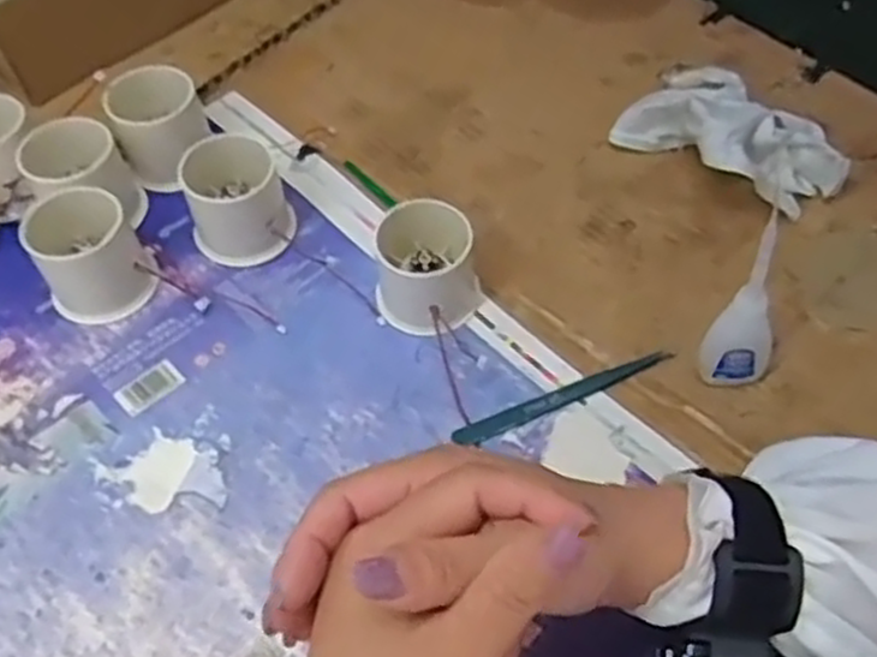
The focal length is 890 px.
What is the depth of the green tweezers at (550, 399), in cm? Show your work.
Edge pixels: (454, 443), (665, 354)
True size across the line of sight ≈ 12.0 cm
Size in pixels = √((665 − 454)² + (443 − 354)²) = 229 px
Distance from the camera = focal length × true size / size in pixels = 890 × 12.0 / 229 = 46.6 cm
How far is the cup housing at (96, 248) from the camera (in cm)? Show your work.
Edge pixels: (55, 192), (123, 320)
True size across the line of sight ≈ 7.7 cm
Size in pixels = √((123 − 55)² + (320 − 192)²) = 145 px
Distance from the camera = focal length × true size / size in pixels = 890 × 7.7 / 145 = 47.3 cm
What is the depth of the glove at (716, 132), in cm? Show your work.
Edge pixels: (636, 101), (842, 188)
True size across the line of sight ≈ 13.6 cm
Size in pixels = √((842 − 636)² + (188 − 101)²) = 224 px
Distance from the camera = focal length × true size / size in pixels = 890 × 13.6 / 224 = 54.0 cm
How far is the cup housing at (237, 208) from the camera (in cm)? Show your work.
Edge pixels: (237, 134), (237, 268)
True size across the line of sight ≈ 7.5 cm
Size in pixels = 268 − 134 = 134 px
Distance from the camera = focal length × true size / size in pixels = 890 × 7.5 / 134 = 49.8 cm
